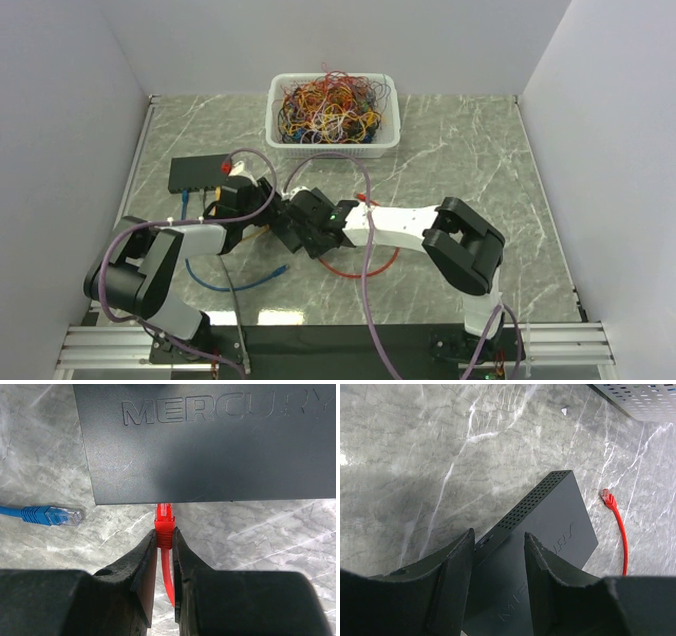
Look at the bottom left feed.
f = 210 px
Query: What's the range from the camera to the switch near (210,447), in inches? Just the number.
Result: 4.2
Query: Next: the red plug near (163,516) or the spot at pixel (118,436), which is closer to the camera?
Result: spot at pixel (118,436)
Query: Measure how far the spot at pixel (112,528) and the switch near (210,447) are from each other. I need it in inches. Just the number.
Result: 3.9
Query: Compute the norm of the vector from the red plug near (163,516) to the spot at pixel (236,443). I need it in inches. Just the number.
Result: 2.5
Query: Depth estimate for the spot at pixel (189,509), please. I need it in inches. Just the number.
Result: 6.0
